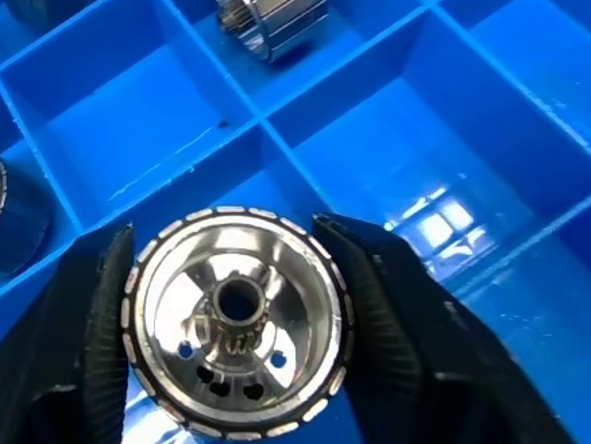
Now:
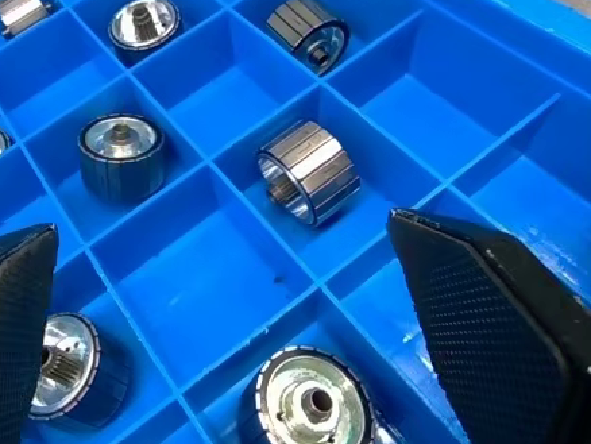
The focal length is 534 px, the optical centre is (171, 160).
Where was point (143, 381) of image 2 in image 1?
[61, 226]
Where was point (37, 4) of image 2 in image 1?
out of view
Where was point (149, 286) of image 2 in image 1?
[78, 127]
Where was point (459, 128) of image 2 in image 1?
out of view
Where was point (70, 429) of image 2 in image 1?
out of view
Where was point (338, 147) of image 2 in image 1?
out of view
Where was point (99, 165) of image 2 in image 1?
out of view
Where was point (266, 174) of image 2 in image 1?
out of view
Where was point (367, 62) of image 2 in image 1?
out of view
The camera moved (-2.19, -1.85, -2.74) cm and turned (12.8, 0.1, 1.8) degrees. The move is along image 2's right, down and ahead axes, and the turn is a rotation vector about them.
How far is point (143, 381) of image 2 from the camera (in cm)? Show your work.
In image 1: (61, 226)
Lens distortion: small
Without the rotation = (61, 226) rotated by (-12.8, -0.1, -1.8) degrees = (58, 357)
Shift in x = 58 - 143 = -85 px
Pixels from centre = 58 - 171 = -113 px
Depth = (focal length · move right - pixels from centre · move ahead) / shift = (534 · (-2.19) - (-113) · (-2.74)) / (-85) = (-1169.46 - 309.62) / (-85) = -1479.08 / (-85) = 17.4 cm
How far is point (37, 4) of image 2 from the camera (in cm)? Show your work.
In image 1: out of view, so can't triangulate
Depth by eye ≈ 26.1 cm
